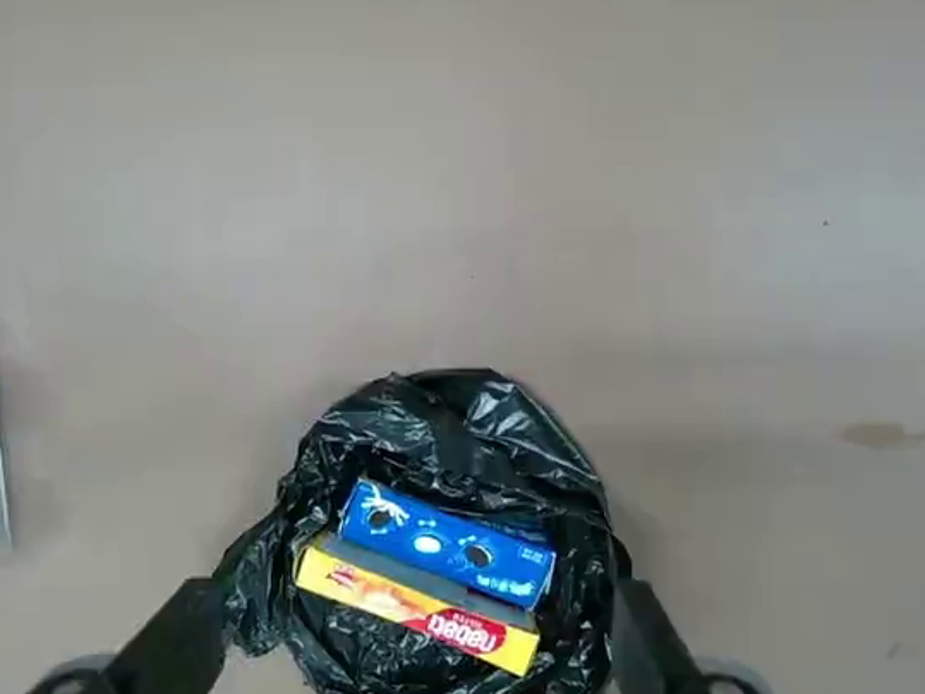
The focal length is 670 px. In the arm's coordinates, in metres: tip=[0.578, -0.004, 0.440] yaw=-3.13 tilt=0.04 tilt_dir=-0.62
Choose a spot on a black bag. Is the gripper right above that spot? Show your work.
Black bag: pixel (460, 438)
Spot straight below the gripper: (471, 385)
Gap right in the picture ~ -0.006 m
Gap up in the picture ~ -0.032 m
Picture right, in the arm's axes = (cos(yaw), sin(yaw)) = (cos(-3.13), sin(-3.13)) = (-1.000, -0.012)
Picture up, in the arm's axes = (-sin(yaw), cos(yaw)) = (0.012, -1.000)
Move = gap right * picture right + gap up * picture up = -0.006 * (-1.000, -0.012) + (-0.032) * (0.012, -1.000) = (0.006, 0.032) m
Target = tip + move = (0.578, -0.004) + (0.006, 0.032) = (0.584, 0.028) m
Length of the move = sqrt(0.006**2 + 0.032**2) = 0.033 m
Lined up (within 0.02 m)? 0.033 >= 0.02, so no
